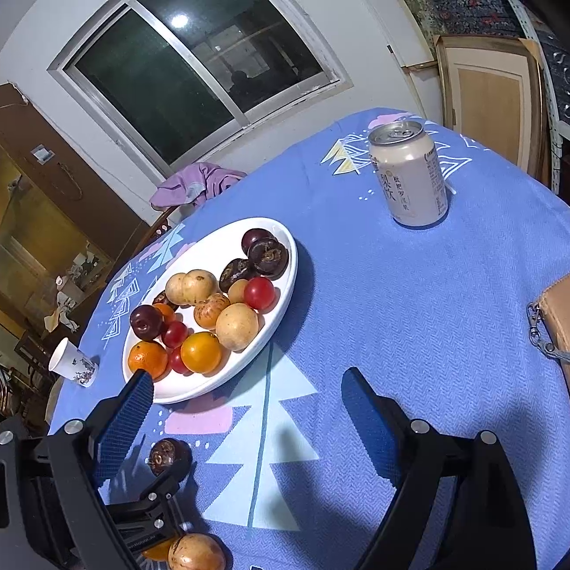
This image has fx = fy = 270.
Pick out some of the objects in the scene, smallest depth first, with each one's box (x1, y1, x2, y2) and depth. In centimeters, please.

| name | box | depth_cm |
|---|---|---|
| silver beverage can | [368, 120, 448, 229] | 16.8 |
| brown round fruit | [215, 303, 259, 351] | 23.2 |
| orange fruit | [181, 331, 222, 374] | 23.5 |
| red cherry tomato | [244, 276, 276, 310] | 24.8 |
| red cherry tomato | [169, 346, 192, 375] | 26.0 |
| brown round fruit | [194, 292, 230, 329] | 26.8 |
| dark dried fruit | [248, 238, 289, 279] | 26.9 |
| brown round fruit | [228, 279, 249, 304] | 27.2 |
| orange fruit | [128, 341, 168, 381] | 27.7 |
| red cherry tomato | [161, 321, 189, 349] | 28.8 |
| dark dried fruit | [219, 258, 256, 294] | 29.6 |
| dark dried fruit | [241, 228, 274, 255] | 29.7 |
| orange fruit | [153, 303, 176, 323] | 32.6 |
| white oval plate | [122, 218, 298, 404] | 38.4 |
| white paper cup | [49, 338, 98, 387] | 38.8 |
| purple cloth | [150, 163, 247, 208] | 105.2 |

